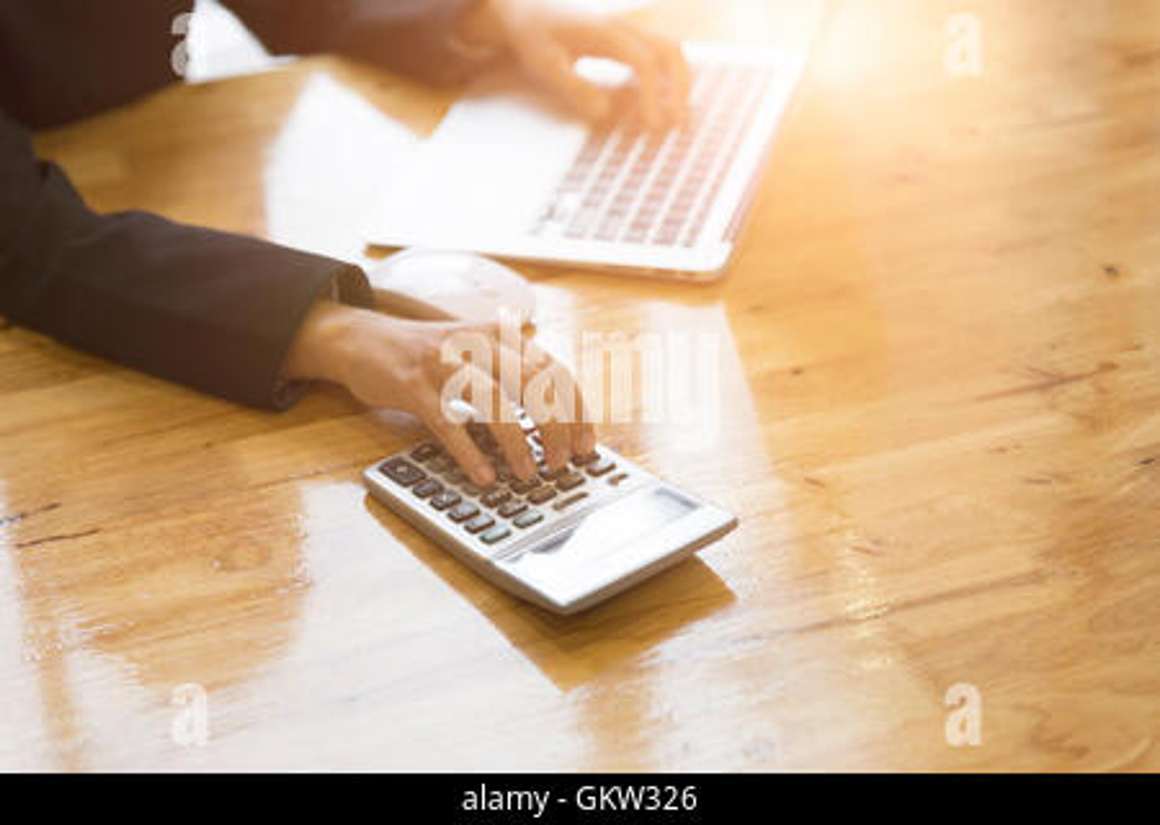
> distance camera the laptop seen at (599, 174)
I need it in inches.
Approximately 49.0 in.
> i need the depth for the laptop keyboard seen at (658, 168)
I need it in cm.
Approximately 123.8 cm.
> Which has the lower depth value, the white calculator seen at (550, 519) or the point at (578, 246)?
The white calculator seen at (550, 519).
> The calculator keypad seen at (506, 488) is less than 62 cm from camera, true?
No.
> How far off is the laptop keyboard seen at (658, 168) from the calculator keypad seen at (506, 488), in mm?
Approximately 325 mm.
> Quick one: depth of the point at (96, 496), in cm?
Approximately 102.5 cm.
